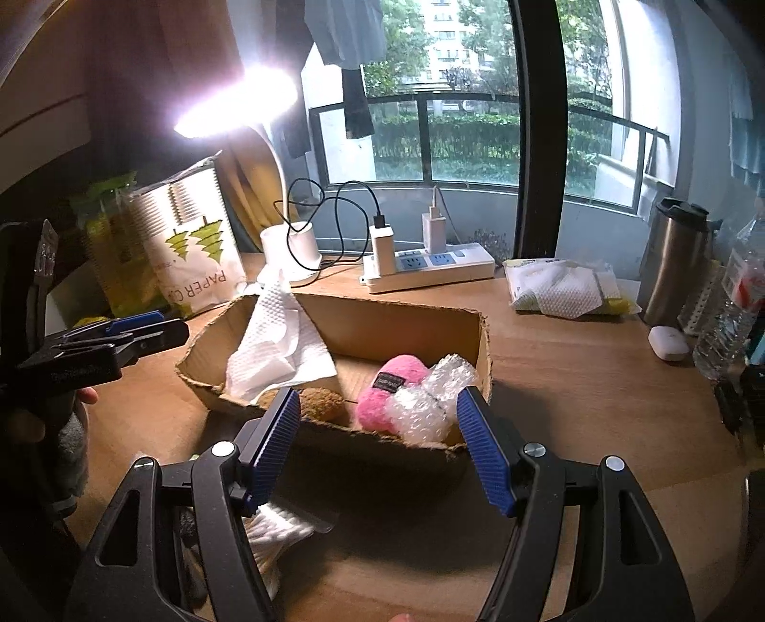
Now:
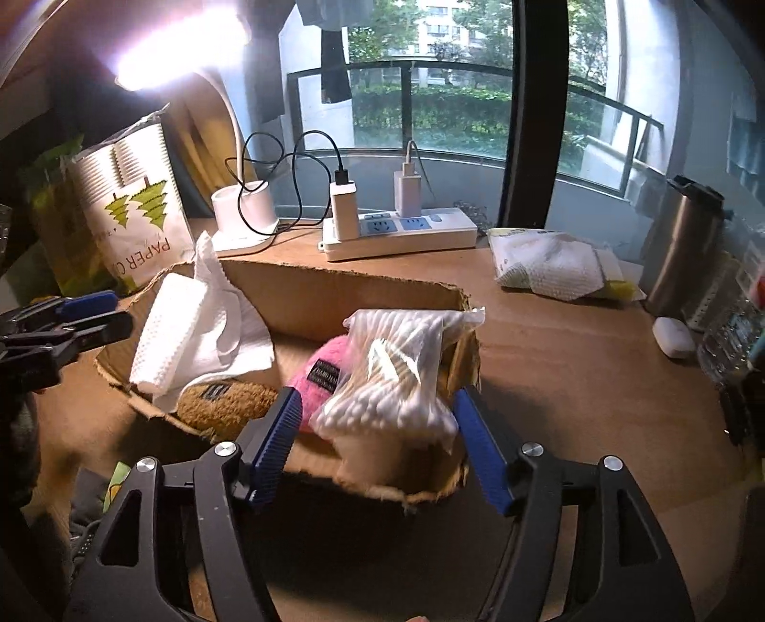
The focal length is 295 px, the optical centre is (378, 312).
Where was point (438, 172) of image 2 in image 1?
[457, 204]
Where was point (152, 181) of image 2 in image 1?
[209, 220]
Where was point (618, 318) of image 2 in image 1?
[618, 330]
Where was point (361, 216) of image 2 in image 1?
[397, 254]
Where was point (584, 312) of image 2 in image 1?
[587, 327]
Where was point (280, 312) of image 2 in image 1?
[339, 335]
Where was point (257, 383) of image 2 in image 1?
[325, 387]
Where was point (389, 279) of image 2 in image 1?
[426, 307]
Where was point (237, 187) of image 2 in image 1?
[284, 226]
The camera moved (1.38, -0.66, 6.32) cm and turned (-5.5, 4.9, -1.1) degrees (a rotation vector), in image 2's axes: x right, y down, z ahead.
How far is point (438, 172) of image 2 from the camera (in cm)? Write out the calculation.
Same point in image 1: (457, 204)
Lens distortion: too large to triangulate
Depth by eye ≈ 47.7 cm
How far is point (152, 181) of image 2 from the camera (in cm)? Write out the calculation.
Same point in image 1: (209, 220)
Lens distortion: too large to triangulate
Depth by eye ≈ 25.8 cm
